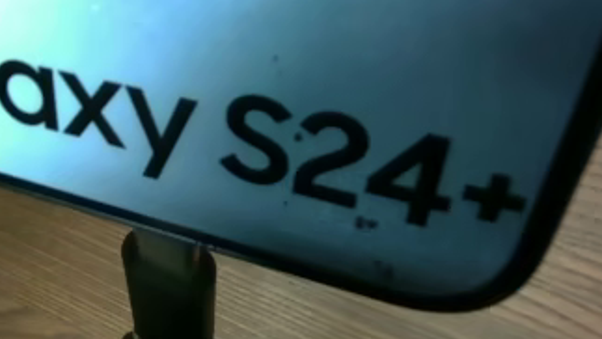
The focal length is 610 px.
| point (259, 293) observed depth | 39.3cm |
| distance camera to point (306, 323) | 38.7cm |
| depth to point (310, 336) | 38.6cm |
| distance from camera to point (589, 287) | 37.4cm |
